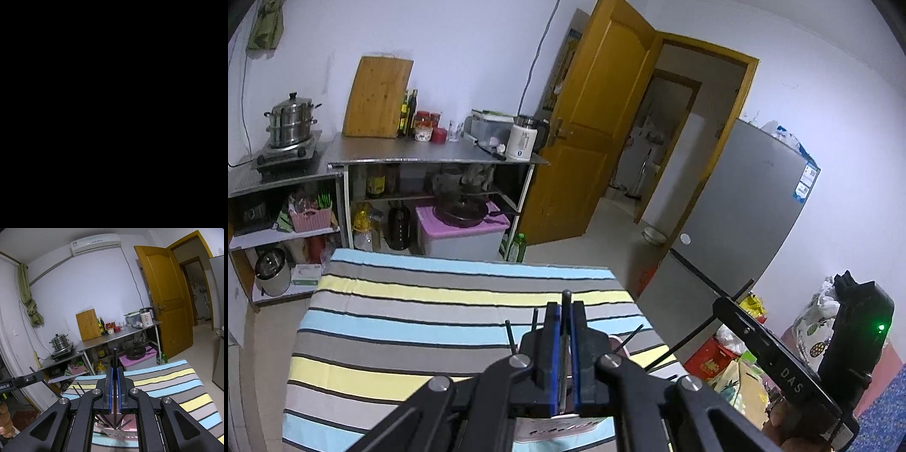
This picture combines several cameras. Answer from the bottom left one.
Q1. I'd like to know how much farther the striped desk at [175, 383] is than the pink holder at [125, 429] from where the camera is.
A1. 20 cm

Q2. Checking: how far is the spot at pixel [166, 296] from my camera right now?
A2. 138 cm

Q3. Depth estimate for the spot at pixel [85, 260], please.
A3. 139 cm

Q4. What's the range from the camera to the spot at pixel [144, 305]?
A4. 171 cm

